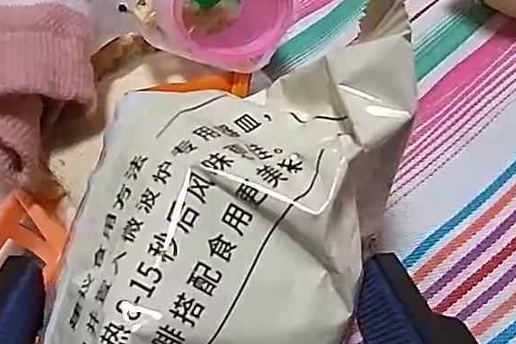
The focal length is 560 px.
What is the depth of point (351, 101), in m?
0.09
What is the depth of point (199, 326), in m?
0.08
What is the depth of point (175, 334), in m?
0.08
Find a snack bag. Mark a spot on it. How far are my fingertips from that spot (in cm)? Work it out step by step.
Where the fingertips would meet: at (202, 268), depth: about 12.9 cm
Snack bag: at (212, 257), depth: about 8.1 cm
Ahead = object depth - fingertip depth = 8.1 - 12.9 = -4.8 cm
Right of the fingertips: about 0.1 cm
Down from the fingertips: about -1.5 cm
Distance = sqrt(ahead^2 + right^2 + down^2) = sqrt((-4.8)^2 + 0.1^2 + (-1.5)^2) = 5.0 cm
